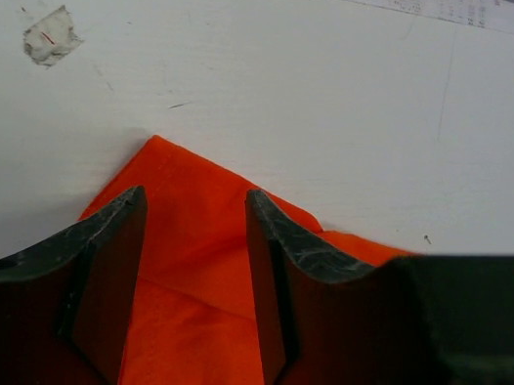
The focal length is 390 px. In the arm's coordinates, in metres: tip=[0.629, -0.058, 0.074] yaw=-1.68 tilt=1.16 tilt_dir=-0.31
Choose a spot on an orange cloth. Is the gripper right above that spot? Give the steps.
Orange cloth: at (192, 331)
Where the gripper would land: (162, 206)
Gap right in the image ≈ 0.019 m
Gap up in the image ≈ -0.059 m
Image right, in the arm's axes = (cos(yaw), sin(yaw)) = (cos(-1.68), sin(-1.68)) = (-0.109, -0.994)
Image up, in the arm's axes = (-sin(yaw), cos(yaw)) = (0.994, -0.109)
Move = gap right × image right + gap up × image up = 0.019 × (-0.109, -0.994) + (-0.059) × (0.994, -0.109) = (-0.061, -0.012) m
Target = tip + move = (0.629, -0.058) + (-0.061, -0.012) = (0.568, -0.070) m
Distance to move = √((-0.061)² + (-0.012)²) = 0.062 m
Lined up (within 0.02 m)? 0.062 ≥ 0.02, so no
